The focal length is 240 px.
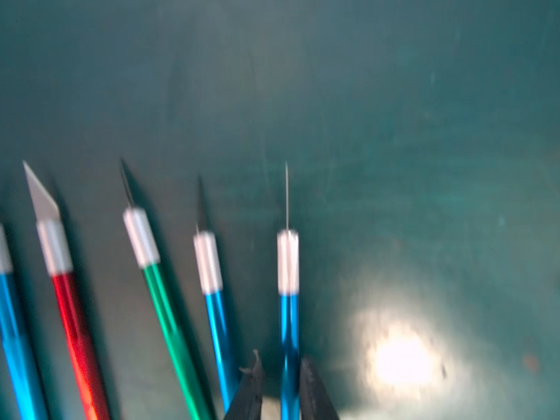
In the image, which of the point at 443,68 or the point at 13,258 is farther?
the point at 13,258

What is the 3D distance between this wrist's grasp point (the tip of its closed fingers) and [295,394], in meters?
0.014

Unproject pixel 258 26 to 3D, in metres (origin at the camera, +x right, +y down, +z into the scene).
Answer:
(-0.008, -0.063, 0.090)

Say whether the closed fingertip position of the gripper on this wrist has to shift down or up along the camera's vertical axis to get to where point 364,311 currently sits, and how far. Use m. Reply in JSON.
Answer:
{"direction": "up", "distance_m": 0.019}

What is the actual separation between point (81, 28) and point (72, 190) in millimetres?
60

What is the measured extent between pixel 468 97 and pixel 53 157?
162 millimetres

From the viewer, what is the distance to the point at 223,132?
9.2 cm

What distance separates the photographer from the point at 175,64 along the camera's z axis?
94mm

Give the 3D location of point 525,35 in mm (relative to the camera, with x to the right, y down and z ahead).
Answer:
(82, -54, 81)

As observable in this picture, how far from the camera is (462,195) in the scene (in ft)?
0.276

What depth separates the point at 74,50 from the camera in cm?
9.8

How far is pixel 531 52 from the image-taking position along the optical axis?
81 millimetres

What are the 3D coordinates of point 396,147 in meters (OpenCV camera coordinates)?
(0.042, -0.021, 0.086)

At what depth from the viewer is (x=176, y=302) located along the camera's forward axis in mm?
96

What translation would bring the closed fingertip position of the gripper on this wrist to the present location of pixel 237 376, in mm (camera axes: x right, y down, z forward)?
(-18, 8, -1)

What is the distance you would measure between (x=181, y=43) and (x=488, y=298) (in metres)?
0.145

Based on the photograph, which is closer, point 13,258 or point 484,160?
point 484,160

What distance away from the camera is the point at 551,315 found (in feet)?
0.269

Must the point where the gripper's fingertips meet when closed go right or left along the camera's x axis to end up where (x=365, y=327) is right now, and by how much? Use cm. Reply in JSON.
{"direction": "right", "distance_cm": 3.3}

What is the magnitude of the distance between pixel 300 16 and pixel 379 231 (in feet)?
0.258

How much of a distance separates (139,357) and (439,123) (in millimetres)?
147

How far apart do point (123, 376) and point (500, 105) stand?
0.585ft

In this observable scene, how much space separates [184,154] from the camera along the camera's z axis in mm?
94

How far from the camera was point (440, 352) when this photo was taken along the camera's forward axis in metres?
0.086
